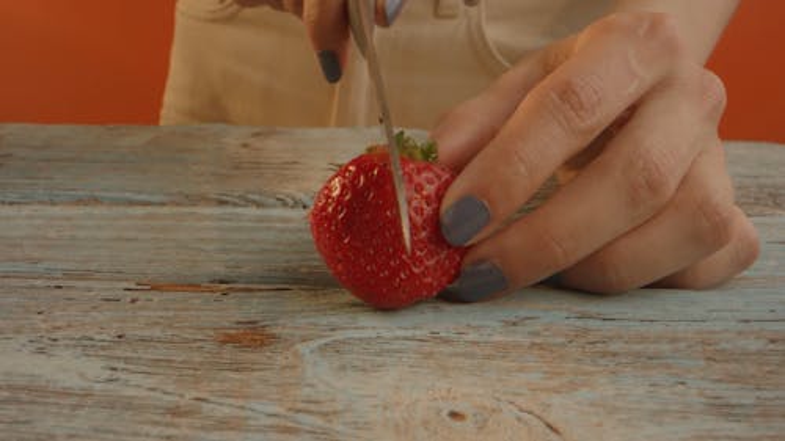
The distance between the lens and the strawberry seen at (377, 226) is 35.4 cm.
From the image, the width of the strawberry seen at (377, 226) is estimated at 4.0 cm.
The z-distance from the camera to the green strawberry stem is 37.2 cm.
